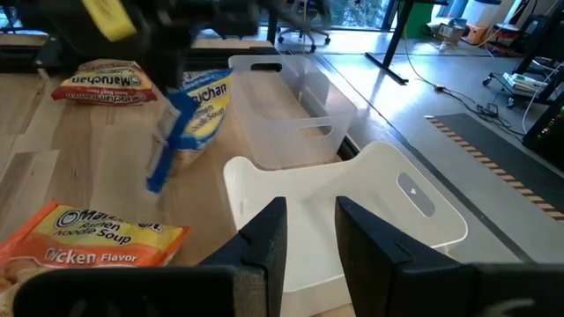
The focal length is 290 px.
Query: How far forward along the gripper's axis does the red-and-yellow packet at pixel (73,238) sit relative to the gripper's fingertips? Round it.
Result: About 9 cm, forward only.
Query: Which way is the red-and-yellow packet at pixel (73,238) from the gripper, left or right?
Result: That's left.
Query: Which way, up or down in the wrist camera picture, should the jaws move so they point straight at the red-and-yellow packet at pixel (73,238)?
Result: Move down in the image.
